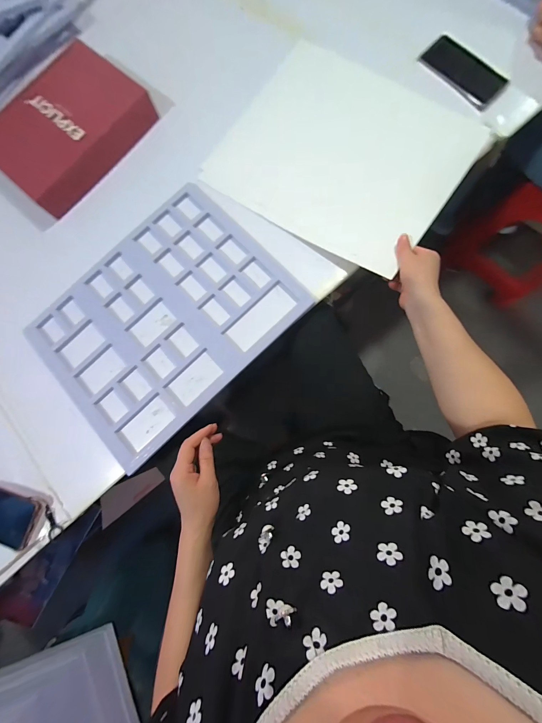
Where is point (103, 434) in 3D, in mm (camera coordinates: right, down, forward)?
(-290, 126, 488)

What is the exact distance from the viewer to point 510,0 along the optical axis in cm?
56.8

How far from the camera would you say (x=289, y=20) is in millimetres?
590

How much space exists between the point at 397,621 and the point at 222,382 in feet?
1.230

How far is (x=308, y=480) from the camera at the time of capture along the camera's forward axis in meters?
0.274

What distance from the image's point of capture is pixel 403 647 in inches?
5.97

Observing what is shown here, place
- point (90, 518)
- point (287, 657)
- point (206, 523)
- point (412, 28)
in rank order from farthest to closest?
1. point (90, 518)
2. point (412, 28)
3. point (206, 523)
4. point (287, 657)

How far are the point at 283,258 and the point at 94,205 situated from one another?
1.369 feet

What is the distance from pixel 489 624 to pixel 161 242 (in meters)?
0.629

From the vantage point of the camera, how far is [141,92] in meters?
0.542

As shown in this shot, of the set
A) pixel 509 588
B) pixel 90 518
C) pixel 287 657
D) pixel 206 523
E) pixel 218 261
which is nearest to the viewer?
pixel 509 588

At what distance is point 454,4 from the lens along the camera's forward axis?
1.884 feet

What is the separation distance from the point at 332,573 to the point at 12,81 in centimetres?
109.1

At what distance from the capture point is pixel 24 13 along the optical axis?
0.611 m

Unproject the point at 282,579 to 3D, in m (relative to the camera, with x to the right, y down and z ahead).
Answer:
(0.009, 0.169, 0.218)

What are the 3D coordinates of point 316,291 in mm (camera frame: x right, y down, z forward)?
(83, -127, 507)

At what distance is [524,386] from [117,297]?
5.375ft

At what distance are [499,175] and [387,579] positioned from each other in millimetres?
1270

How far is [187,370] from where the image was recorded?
49.2cm

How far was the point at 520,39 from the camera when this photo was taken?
56.0 cm

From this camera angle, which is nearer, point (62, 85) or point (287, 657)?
point (287, 657)

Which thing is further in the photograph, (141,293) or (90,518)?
(90,518)

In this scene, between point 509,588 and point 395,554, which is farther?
point 395,554
